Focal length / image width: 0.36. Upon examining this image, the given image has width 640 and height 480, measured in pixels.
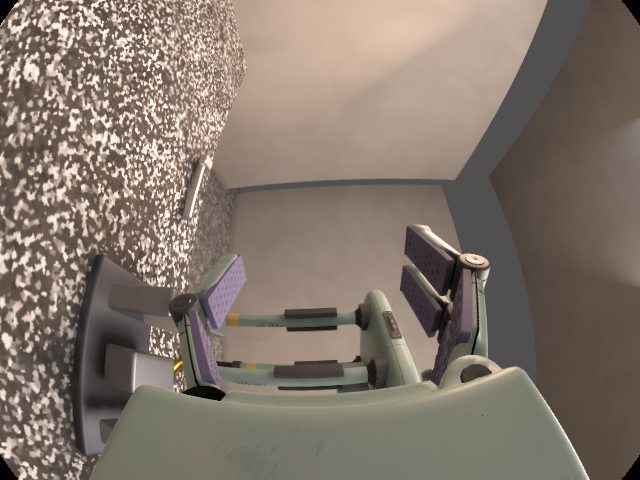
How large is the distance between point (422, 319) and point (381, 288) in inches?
80.87

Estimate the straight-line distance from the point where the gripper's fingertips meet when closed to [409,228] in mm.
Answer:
54

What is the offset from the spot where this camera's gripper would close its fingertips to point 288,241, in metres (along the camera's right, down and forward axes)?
(-0.313, -0.003, 2.146)

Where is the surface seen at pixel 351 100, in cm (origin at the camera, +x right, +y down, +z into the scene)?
(21.5, -95.0, 137.8)

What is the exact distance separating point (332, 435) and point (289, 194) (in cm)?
255.6

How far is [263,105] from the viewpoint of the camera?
1.375 metres

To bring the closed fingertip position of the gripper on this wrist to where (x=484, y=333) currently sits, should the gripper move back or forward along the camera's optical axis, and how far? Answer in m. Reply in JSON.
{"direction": "back", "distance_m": 0.079}

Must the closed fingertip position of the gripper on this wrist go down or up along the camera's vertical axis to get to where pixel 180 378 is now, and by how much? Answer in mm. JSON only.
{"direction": "down", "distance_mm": 151}

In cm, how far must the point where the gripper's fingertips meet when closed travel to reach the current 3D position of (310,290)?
199.4

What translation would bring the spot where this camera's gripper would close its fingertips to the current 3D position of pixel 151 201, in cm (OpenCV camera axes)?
(-18.4, -5.9, 7.3)

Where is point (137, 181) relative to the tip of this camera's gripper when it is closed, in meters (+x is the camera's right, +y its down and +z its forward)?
(-0.185, -0.076, 0.048)

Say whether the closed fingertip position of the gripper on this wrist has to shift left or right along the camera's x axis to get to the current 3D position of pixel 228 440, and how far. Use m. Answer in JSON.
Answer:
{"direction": "left", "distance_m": 0.016}

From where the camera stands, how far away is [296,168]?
201.8 cm

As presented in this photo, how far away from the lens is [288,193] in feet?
8.236

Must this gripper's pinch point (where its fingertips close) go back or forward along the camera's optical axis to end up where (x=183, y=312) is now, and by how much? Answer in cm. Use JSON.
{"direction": "back", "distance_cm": 4.8}

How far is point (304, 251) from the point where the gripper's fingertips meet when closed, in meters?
2.106

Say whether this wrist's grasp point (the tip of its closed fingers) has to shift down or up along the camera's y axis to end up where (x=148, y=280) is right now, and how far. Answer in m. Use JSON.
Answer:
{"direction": "down", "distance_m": 0.024}

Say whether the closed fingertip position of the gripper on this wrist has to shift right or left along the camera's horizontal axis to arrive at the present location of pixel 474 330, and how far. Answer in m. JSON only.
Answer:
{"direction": "right", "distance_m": 0.038}

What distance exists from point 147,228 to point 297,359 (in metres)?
1.932

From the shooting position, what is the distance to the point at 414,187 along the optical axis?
250.8 cm
